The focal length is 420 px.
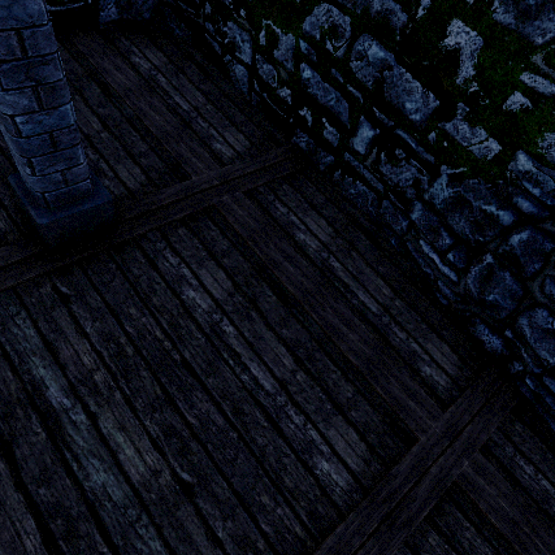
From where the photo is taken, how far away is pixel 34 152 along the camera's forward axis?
8.98ft

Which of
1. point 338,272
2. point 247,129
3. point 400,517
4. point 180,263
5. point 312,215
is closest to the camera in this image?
point 400,517

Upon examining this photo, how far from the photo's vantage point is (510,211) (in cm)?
293

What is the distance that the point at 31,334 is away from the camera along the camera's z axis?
2.98 metres

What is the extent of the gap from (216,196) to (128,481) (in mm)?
2448

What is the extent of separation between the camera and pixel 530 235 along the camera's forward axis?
2870mm

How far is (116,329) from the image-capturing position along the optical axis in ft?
10.2

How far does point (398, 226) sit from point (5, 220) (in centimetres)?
330

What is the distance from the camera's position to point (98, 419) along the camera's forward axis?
108 inches

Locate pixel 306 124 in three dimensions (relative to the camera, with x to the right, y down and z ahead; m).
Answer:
(0.31, -1.60, 4.35)

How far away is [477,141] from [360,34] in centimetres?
132

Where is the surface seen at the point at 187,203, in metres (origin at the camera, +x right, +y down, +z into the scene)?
(-0.80, -0.67, 3.86)

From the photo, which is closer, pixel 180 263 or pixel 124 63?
pixel 180 263

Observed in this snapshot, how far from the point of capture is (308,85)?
4.08 m

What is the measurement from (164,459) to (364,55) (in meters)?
3.40

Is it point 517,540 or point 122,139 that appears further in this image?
point 122,139

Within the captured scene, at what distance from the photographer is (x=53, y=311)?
3104 millimetres

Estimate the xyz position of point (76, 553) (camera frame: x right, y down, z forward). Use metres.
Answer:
(-1.09, 1.50, 2.34)

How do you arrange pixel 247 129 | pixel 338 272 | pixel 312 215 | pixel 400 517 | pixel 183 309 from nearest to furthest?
pixel 400 517 < pixel 183 309 < pixel 338 272 < pixel 312 215 < pixel 247 129

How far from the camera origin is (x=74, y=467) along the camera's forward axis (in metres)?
2.57

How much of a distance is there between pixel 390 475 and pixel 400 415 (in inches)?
17.3

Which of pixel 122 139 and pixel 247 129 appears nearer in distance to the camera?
pixel 122 139

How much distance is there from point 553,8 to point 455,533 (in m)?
3.30
